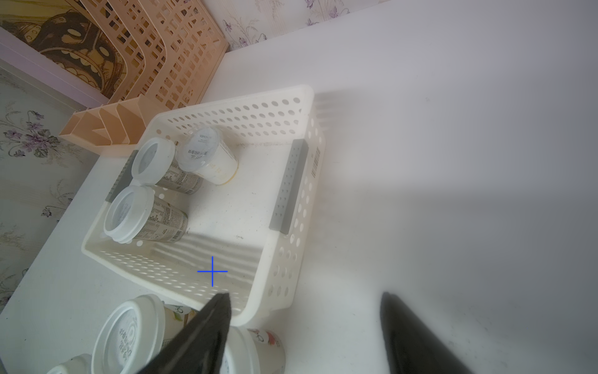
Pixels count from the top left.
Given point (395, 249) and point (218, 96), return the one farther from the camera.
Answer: point (218, 96)
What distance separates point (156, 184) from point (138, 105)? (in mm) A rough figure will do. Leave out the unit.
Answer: 168
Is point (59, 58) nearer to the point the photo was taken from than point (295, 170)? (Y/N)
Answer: N.
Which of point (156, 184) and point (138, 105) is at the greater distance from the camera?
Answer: point (138, 105)
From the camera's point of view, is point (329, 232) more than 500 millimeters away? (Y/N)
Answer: N.
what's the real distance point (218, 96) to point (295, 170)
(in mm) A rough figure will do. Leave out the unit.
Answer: 368
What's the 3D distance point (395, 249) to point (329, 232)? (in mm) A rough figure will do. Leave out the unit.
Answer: 67
